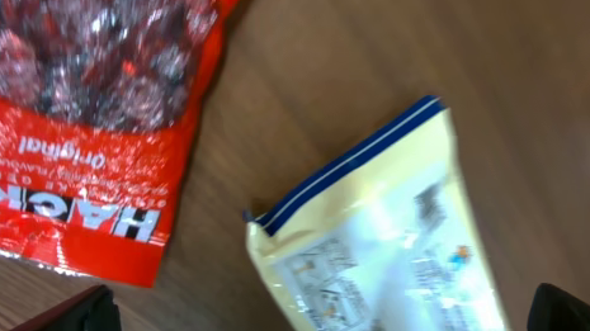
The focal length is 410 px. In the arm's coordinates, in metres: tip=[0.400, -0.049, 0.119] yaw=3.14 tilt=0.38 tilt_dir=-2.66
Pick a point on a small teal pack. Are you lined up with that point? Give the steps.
Small teal pack: pixel (367, 250)
Going straight down, the gripper lands at: (239, 159)
Error right in the image: about 0.060 m
Error up in the image: about -0.046 m
Image right, in the arm's axes = (cos(yaw), sin(yaw)) = (cos(3.14), sin(3.14)) = (-1.000, 0.002)
Image up, in the arm's axes = (-sin(yaw), cos(yaw)) = (-0.002, -1.000)
Move = error right * image right + error up * image up = 0.060 * (-1.000, 0.002) + (-0.046) * (-0.002, -1.000) = (-0.060, 0.046) m
Target = tip + move = (0.400, -0.049) + (-0.060, 0.046) = (0.340, -0.003) m
Length of the move = sqrt((-0.060)^2 + 0.046^2) = 0.076 m
Lined up (within 0.02 m)? 0.076 >= 0.02, so no
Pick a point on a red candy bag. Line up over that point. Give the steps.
Red candy bag: pixel (71, 71)
Going straight down, the gripper lands at: (239, 159)
Error right in the image: about -0.064 m
Error up in the image: about 0.049 m
Image right, in the arm's axes = (cos(yaw), sin(yaw)) = (cos(3.14), sin(3.14)) = (-1.000, 0.002)
Image up, in the arm's axes = (-sin(yaw), cos(yaw)) = (-0.002, -1.000)
Move = error right * image right + error up * image up = -0.064 * (-1.000, 0.002) + 0.049 * (-0.002, -1.000) = (0.064, -0.049) m
Target = tip + move = (0.400, -0.049) + (0.064, -0.049) = (0.464, -0.098) m
Length of the move = sqrt(0.064^2 + (-0.049)^2) = 0.081 m
Lined up before moving (within 0.02 m)? 0.081 >= 0.02, so no
